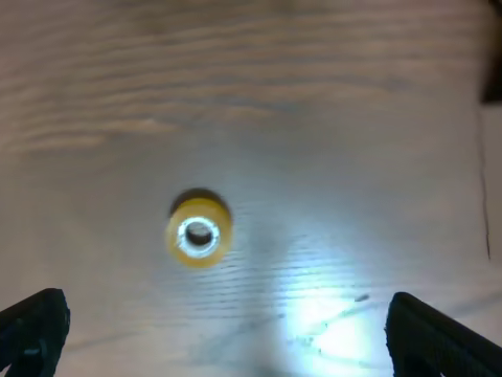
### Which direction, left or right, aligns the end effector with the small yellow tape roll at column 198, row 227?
left

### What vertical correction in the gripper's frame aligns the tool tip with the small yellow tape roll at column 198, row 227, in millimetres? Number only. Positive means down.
86

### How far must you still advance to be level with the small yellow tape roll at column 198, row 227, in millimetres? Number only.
177

